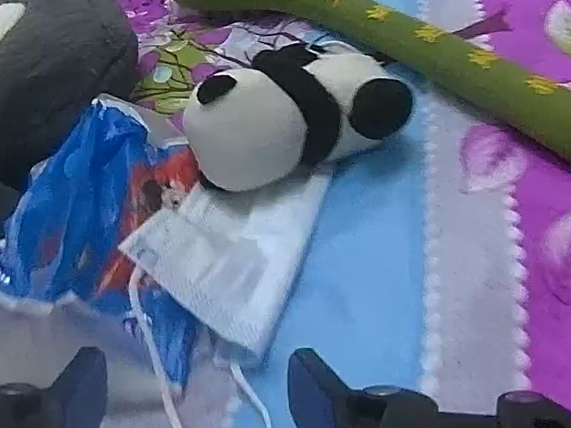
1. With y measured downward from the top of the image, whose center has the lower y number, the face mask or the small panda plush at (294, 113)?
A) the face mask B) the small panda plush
B) the small panda plush
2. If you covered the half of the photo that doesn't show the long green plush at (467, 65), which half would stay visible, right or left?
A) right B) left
A) right
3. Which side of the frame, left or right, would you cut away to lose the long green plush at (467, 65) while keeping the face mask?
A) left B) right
B) right
